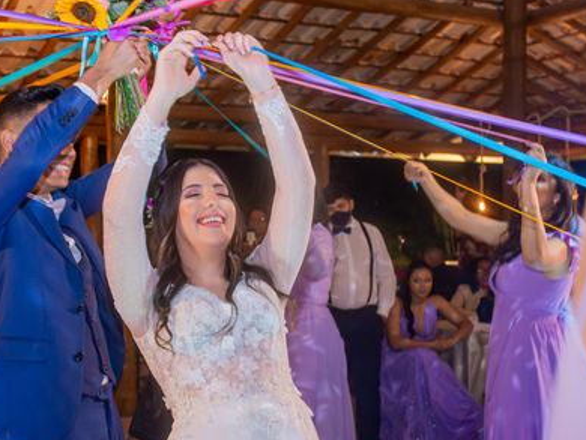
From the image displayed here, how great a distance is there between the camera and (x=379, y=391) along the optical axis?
23.3 feet

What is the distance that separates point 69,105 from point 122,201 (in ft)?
1.27

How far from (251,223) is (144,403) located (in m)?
4.69

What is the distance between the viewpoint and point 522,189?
375 cm

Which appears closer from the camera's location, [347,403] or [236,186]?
[347,403]

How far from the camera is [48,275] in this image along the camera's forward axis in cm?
272

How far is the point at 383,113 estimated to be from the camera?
50.1 ft

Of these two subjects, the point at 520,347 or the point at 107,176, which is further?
the point at 520,347

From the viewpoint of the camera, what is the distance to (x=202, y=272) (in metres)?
2.49

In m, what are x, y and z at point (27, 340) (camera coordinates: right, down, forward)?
(-0.69, 0.31, 2.64)

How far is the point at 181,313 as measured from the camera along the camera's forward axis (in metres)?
2.38

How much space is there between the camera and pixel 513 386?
13.0 feet

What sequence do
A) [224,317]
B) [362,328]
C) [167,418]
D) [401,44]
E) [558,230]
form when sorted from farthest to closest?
[401,44] > [362,328] > [167,418] > [558,230] > [224,317]

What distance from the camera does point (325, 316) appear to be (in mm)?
5105

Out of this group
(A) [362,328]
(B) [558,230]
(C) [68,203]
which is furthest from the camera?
(A) [362,328]

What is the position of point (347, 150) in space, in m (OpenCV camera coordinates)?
(0.84, -1.06, 15.89)

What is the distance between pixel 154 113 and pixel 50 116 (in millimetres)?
344

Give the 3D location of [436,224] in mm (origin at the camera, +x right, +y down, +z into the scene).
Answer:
(2195, 71, 15860)

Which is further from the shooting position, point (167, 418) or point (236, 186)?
point (236, 186)

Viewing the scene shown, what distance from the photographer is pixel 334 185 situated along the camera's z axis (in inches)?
261

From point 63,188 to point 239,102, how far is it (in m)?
11.4

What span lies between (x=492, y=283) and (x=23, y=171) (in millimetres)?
2411

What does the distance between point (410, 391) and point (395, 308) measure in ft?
1.93
